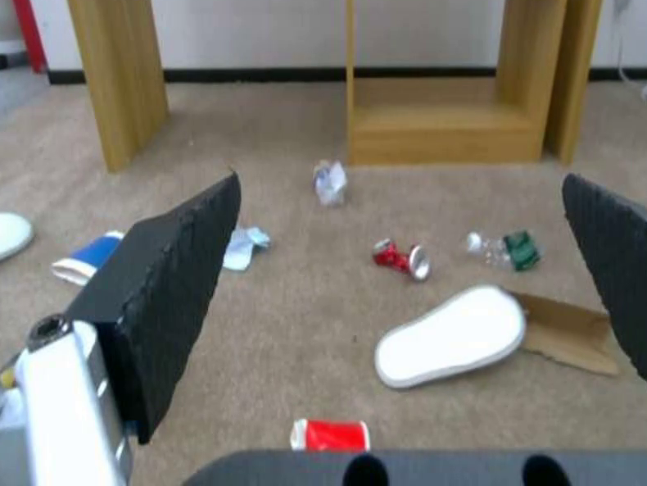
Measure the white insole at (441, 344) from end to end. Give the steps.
Real span ≈ 25.2 cm
Edge pixels: (380, 376), (519, 306)
Span in the image = √((519 − 380)² + (376 − 306)²) = 156 px
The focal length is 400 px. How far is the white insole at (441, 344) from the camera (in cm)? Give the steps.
Distance from the camera = focal length × real span / span in the image = 400 × 25.2 / 156 = 64.6 cm
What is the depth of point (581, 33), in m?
1.051
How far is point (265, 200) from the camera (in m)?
1.004
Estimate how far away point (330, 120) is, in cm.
137.2
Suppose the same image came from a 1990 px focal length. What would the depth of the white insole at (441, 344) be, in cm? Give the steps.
Distance from the camera = focal length × real span / span in the image = 1990 × 25.2 / 156 = 321.5 cm
